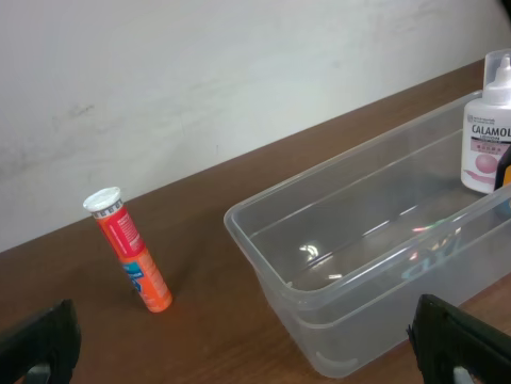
Is the bottle @ <493, 112> closest to the right or left edge of the photo?
Answer: right
If you pull the bottle @ <493, 112> toward the centre of the photo, on which side of it are you, right or left?
Answer: left
A person stands in front of the camera, facing it. Which of their hands, left or right, is nearer to the container @ <369, 234>?
Answer: left
